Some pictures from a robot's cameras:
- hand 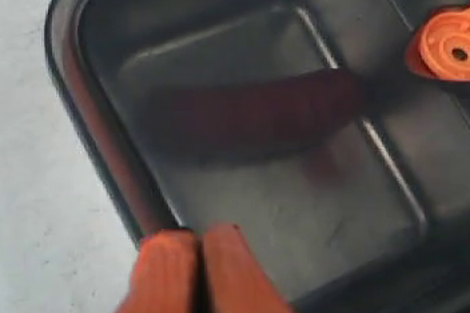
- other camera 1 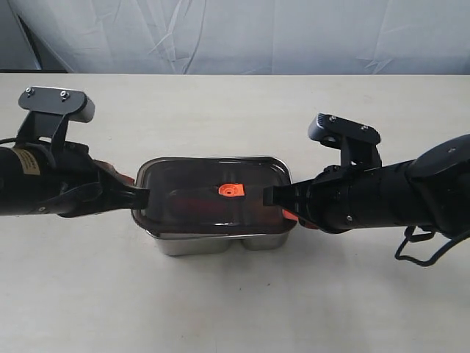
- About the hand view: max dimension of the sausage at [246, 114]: 9.2 cm
